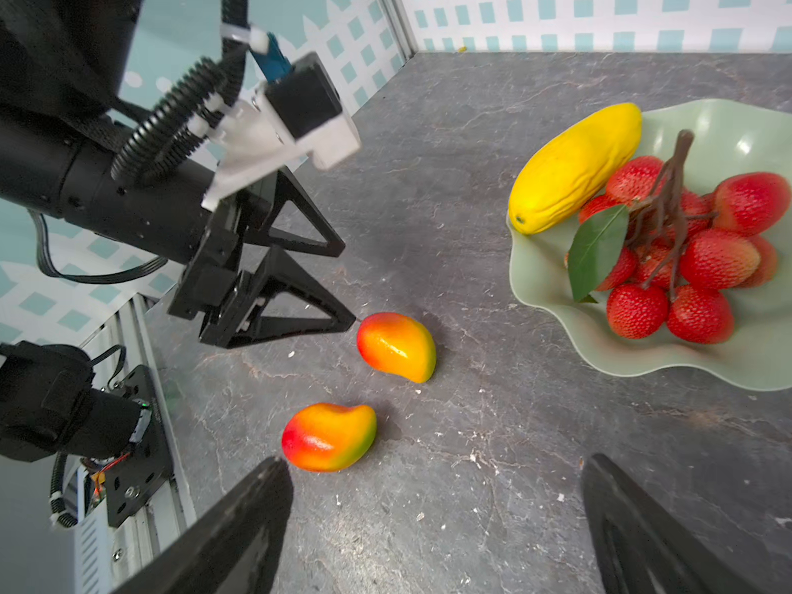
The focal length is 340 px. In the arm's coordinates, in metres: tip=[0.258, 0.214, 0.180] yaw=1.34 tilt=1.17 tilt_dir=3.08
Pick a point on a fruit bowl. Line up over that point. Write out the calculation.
Fruit bowl: pixel (766, 143)
Spot straight below the gripper: (530, 540)
Gap right in the picture ~ 0.218 m
Gap up in the picture ~ 0.221 m
Picture right, in the arm's axes = (cos(yaw), sin(yaw)) = (cos(1.34), sin(1.34)) = (0.229, 0.973)
Picture up, in the arm's axes = (-sin(yaw), cos(yaw)) = (-0.973, 0.229)
Move = gap right * picture right + gap up * picture up = 0.218 * (0.229, 0.973) + 0.221 * (-0.973, 0.229) = (-0.165, 0.263) m
New position = tip + move = (0.258, 0.214) + (-0.165, 0.263) = (0.093, 0.477) m
Distance to move = sqrt((-0.165)**2 + 0.263**2) = 0.310 m
Lined up already (within 0.02 m)? 0.310 >= 0.02, so no
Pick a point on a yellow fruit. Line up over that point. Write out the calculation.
Yellow fruit: pixel (569, 170)
Spot straight below the gripper: (530, 540)
Gap right in the picture ~ 0.076 m
Gap up in the picture ~ 0.205 m
Picture right, in the arm's axes = (cos(yaw), sin(yaw)) = (cos(1.34), sin(1.34)) = (0.229, 0.973)
Picture up, in the arm's axes = (-sin(yaw), cos(yaw)) = (-0.973, 0.229)
Move = gap right * picture right + gap up * picture up = 0.076 * (0.229, 0.973) + 0.205 * (-0.973, 0.229) = (-0.182, 0.121) m
New position = tip + move = (0.258, 0.214) + (-0.182, 0.121) = (0.076, 0.335) m
Distance to move = sqrt((-0.182)**2 + 0.121**2) = 0.219 m
Lined up already (within 0.02 m)? 0.219 >= 0.02, so no
